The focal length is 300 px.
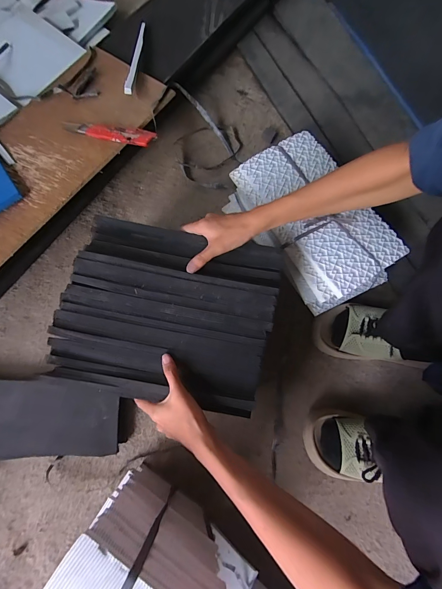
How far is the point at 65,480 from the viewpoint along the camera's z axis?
1.597 feet

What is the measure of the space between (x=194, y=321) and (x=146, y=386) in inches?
4.08

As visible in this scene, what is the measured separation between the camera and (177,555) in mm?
323

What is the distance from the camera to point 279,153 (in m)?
0.523

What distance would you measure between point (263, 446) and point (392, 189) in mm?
438

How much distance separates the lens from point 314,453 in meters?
0.484

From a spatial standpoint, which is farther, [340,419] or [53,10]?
[53,10]

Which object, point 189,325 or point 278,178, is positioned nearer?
point 189,325

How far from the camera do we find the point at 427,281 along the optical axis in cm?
27.8

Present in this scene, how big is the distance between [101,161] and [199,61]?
0.342 meters

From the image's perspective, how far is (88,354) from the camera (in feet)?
1.288

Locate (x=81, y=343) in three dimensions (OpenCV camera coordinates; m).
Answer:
(-0.184, 0.064, 0.390)

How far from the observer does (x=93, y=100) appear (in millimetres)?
587

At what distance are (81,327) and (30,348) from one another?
8.91 inches

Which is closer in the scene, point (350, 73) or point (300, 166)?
point (300, 166)

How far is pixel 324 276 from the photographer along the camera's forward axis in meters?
0.475

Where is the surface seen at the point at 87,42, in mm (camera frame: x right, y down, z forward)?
(-313, -590, 694)

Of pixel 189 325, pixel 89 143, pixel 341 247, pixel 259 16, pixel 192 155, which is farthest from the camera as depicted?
pixel 259 16

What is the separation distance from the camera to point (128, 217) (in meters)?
0.607

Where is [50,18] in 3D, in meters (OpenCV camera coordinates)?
(-0.387, -0.627, 0.674)

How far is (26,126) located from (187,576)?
754 millimetres

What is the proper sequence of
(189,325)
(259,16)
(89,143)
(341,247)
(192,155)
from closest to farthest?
(189,325) < (341,247) < (89,143) < (192,155) < (259,16)

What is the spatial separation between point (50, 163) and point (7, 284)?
24.2 cm
